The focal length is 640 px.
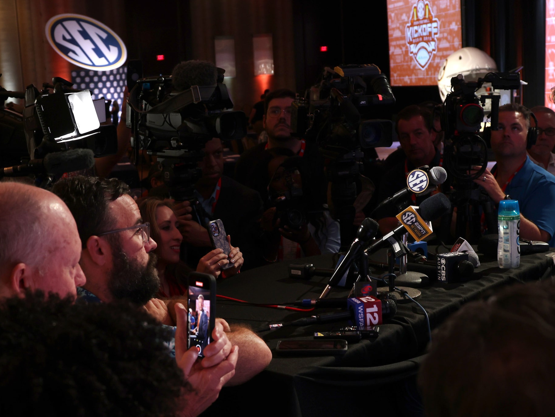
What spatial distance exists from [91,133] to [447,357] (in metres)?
2.04

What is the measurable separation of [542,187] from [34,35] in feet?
23.1

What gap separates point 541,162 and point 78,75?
690 cm

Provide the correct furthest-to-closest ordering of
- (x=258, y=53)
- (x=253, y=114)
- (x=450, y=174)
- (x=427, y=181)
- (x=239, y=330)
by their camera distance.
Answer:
(x=258, y=53) > (x=253, y=114) > (x=450, y=174) > (x=427, y=181) > (x=239, y=330)

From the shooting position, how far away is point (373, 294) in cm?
208

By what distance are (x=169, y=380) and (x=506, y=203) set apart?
192cm

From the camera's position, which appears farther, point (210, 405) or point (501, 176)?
point (501, 176)

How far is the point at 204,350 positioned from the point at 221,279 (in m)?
1.27

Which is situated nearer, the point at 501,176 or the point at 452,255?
the point at 452,255

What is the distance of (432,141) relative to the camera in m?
3.63

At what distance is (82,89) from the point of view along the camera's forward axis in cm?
240

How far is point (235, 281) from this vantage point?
7.99 ft

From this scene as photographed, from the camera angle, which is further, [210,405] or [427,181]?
[427,181]

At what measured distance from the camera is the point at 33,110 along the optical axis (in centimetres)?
228

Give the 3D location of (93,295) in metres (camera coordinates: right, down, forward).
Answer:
(-0.49, 0.23, 1.75)

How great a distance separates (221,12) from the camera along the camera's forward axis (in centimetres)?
1154

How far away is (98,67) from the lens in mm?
7107

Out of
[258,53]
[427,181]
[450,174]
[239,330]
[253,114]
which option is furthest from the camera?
[258,53]

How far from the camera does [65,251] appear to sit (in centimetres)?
139

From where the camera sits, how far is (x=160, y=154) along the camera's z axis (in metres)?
2.75

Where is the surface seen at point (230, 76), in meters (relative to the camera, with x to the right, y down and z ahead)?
(-0.84, -2.37, 11.56)

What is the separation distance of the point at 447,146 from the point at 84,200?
1.66 metres

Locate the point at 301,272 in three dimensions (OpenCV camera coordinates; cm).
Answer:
(9, 24, 243)
